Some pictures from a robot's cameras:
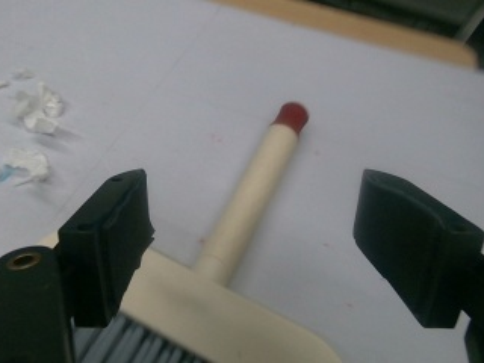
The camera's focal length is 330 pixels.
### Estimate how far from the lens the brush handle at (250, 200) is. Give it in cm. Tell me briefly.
Looks like 20.5 cm.

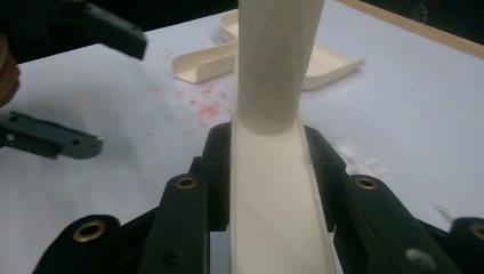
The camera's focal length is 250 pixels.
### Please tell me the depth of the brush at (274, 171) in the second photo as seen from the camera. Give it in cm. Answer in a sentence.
The brush at (274, 171) in the second photo sits about 8.2 cm away.

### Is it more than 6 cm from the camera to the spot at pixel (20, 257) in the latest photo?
Yes

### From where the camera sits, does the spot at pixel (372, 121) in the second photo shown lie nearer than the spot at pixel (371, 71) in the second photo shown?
Yes

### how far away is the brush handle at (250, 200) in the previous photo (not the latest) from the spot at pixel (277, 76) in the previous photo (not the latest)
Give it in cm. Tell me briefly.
Roughly 13.3 cm.

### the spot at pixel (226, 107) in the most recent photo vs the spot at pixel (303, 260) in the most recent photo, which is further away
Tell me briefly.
The spot at pixel (226, 107) in the most recent photo.

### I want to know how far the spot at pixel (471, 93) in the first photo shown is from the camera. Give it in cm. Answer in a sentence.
It's roughly 30.7 cm from the lens.

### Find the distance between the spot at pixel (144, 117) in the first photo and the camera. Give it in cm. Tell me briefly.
Close to 23.9 cm.

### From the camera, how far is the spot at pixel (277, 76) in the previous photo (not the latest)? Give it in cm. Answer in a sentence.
It's about 28.6 cm away.

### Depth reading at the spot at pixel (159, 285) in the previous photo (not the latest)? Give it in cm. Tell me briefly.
About 16.5 cm from the camera.

